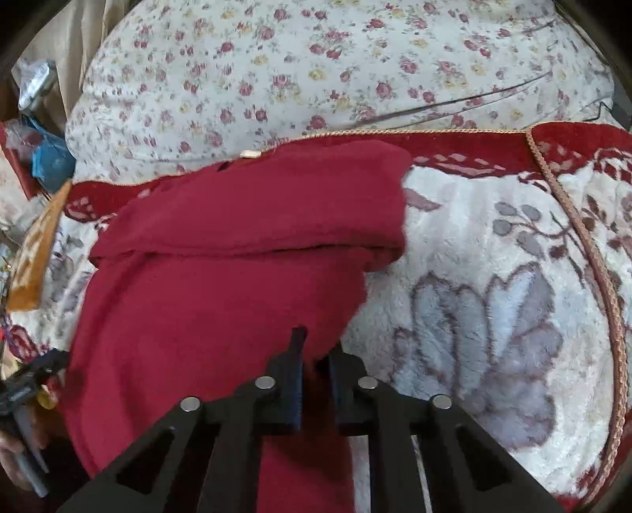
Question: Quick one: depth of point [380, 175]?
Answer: Roughly 17.0 cm.

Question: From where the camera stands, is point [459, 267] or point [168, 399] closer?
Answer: Point [168, 399].

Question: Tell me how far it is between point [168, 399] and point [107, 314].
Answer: Roughly 13.8 cm.

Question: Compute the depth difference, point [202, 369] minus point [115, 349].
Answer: Roughly -2.2 cm.

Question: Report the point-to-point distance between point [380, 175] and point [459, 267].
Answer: Roughly 9.0 cm.

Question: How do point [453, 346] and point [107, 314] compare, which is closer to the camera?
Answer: Point [453, 346].

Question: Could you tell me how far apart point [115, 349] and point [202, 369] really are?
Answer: Roughly 10.4 cm.

